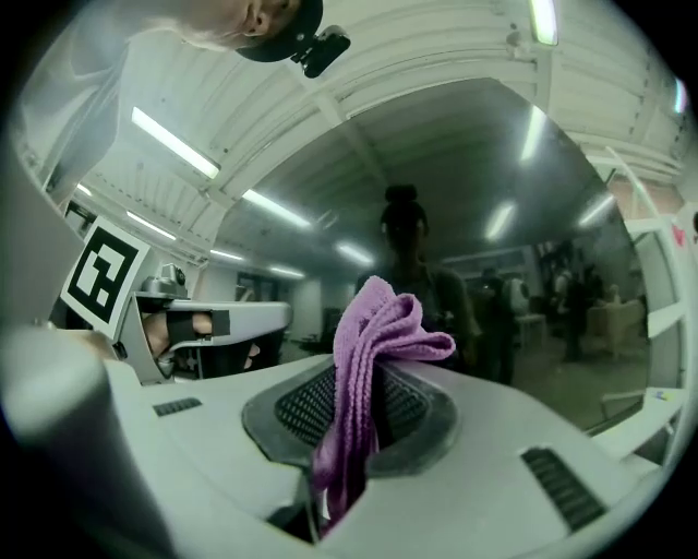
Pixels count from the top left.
Prompt: dist the surface at (236, 207) to the surface at (228, 155)? Round it.
Response: 1.6 m

Prompt: dist the surface at (298, 129) to the surface at (240, 309)? Round it.
Response: 1.9 m

Prompt: dist the surface at (205, 221) to the surface at (226, 154)? Round it.
Response: 1.9 m

Prompt: How far into the scene is the surface at (298, 129), counting from the camera? Round it.
Response: 1.2 m

Prompt: Report the depth value at the surface at (281, 133). Round it.
Response: 1.2 m

Prompt: How far away does the surface at (228, 155) sit from the point where this was shot? Round it.
Response: 1.4 m

Prompt: For the surface at (226, 154) and the surface at (236, 207), which is farther from the camera?
Response: The surface at (226, 154)

